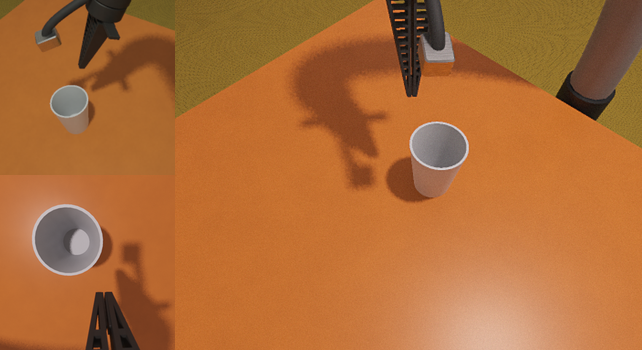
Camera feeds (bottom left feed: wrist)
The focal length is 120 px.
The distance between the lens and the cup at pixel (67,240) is 9 inches.
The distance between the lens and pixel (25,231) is 9 inches.
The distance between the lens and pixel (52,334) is 10 inches.
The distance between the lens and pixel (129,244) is 9 inches.
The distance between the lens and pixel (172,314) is 10 inches.
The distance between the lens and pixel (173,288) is 10 inches.
